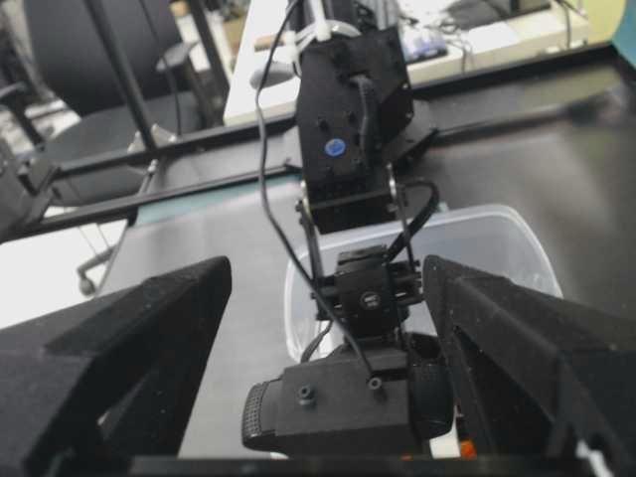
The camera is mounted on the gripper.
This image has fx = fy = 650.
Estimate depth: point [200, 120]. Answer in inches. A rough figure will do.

60

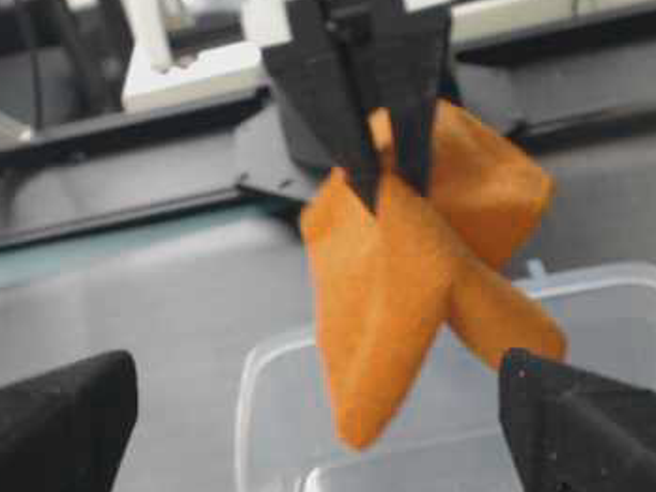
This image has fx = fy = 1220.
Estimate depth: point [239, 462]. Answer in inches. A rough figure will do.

16

